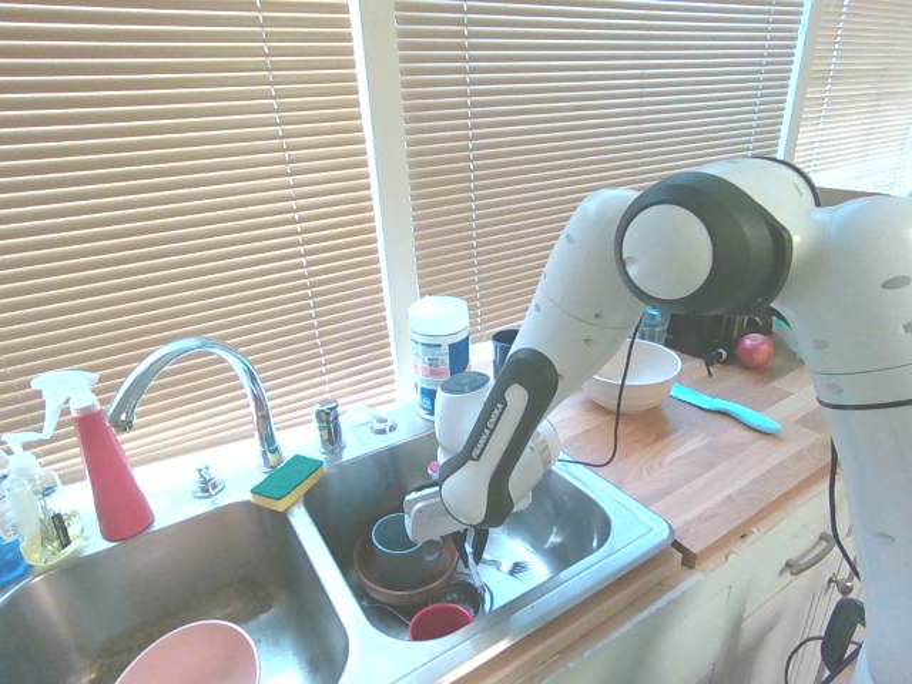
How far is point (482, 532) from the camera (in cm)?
88.4
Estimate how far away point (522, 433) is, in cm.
59.3
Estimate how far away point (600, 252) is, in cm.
51.5
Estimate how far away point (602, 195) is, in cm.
52.4
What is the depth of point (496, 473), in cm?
62.4
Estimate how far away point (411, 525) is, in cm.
81.5
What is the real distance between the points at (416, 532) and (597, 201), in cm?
54.0
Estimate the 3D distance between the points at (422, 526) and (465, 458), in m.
0.23
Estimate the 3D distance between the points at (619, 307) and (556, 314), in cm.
6.1
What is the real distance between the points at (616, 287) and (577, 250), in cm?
5.0
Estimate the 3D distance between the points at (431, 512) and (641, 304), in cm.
45.1
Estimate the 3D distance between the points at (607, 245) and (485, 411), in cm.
22.0
